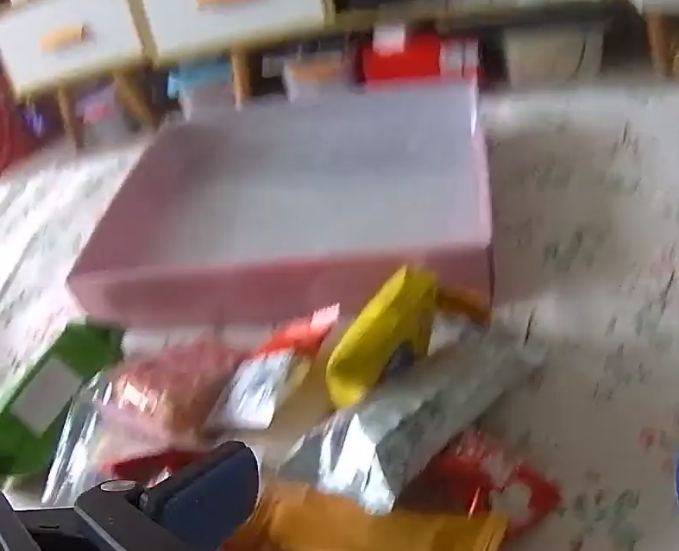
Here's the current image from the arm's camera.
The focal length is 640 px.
depth order the surface at (127,181) vs the surface at (132,334) - farther - the surface at (127,181)
estimated depth of the surface at (18,47) - 47.7 inches
how much farther the surface at (72,408) is than the surface at (445,433) - 2.2 inches
proximity winner the surface at (496,371) vs the surface at (309,41) - the surface at (496,371)
